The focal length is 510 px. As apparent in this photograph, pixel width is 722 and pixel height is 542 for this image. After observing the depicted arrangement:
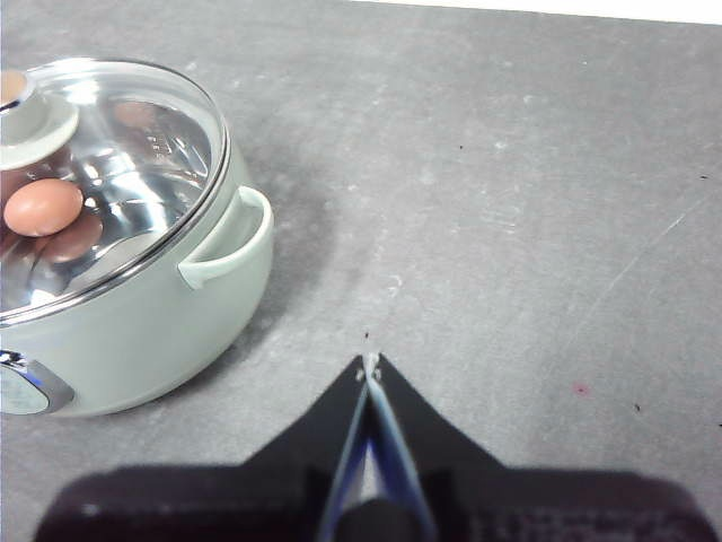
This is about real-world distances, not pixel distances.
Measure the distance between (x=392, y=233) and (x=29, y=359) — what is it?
0.285 m

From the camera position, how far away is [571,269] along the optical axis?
419mm

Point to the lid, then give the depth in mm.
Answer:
(113, 169), 431 mm

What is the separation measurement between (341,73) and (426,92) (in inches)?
4.42

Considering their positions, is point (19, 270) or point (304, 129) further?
point (304, 129)

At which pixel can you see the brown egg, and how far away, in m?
(43, 207), 0.397 m

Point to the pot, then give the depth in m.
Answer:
(146, 306), 0.296 m

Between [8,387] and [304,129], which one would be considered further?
[304,129]

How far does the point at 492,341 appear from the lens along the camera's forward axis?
0.386 m

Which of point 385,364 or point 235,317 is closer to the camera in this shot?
point 385,364

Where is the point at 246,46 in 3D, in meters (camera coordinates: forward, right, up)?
(0.675, -0.163, 0.294)

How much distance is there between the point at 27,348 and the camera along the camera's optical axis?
0.278 meters

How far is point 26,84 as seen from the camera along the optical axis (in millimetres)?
294

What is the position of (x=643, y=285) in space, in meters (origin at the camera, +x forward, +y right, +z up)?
(0.404, 0.216, -0.012)

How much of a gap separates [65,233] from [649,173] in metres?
0.516

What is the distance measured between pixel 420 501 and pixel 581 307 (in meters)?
0.360

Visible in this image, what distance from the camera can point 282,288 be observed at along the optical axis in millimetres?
433

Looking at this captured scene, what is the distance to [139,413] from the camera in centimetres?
37.4

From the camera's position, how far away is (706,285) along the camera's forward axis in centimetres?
39.9

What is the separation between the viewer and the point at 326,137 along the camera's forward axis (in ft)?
1.801
